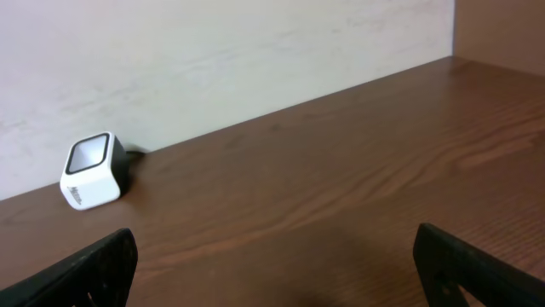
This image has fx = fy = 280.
true distance the surface at (x=503, y=274) to the surface at (x=43, y=251) (inches)	21
the wall located at (x=213, y=59)/the surface at (x=76, y=198) closer to camera	surface at (x=76, y=198)
distance from camera to the surface at (x=311, y=94) (inches)	24
the surface at (x=255, y=110) depth estimate (inches)	24
depth of the surface at (x=447, y=199) (inches)	12
spatial distance the surface at (x=447, y=199) to the wall located at (x=213, y=59) (inches)	18
